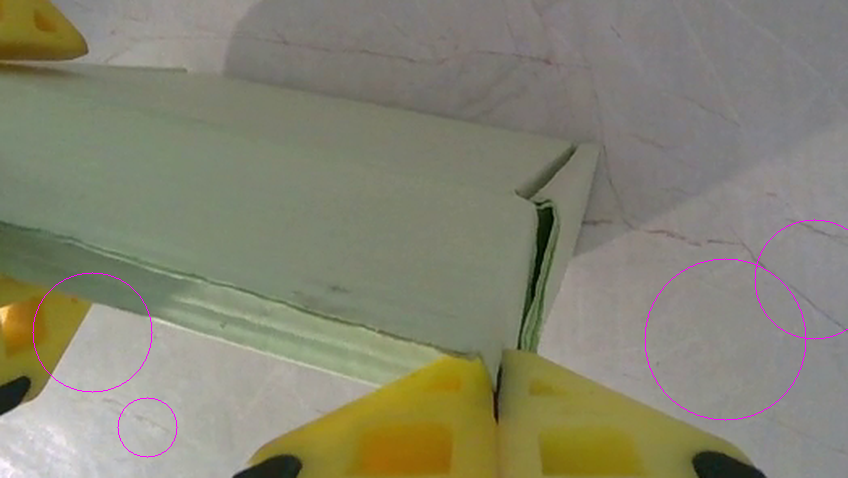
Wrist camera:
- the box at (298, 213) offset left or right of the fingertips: Left 3.2 cm
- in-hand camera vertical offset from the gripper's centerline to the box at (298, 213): Up 1.7 cm
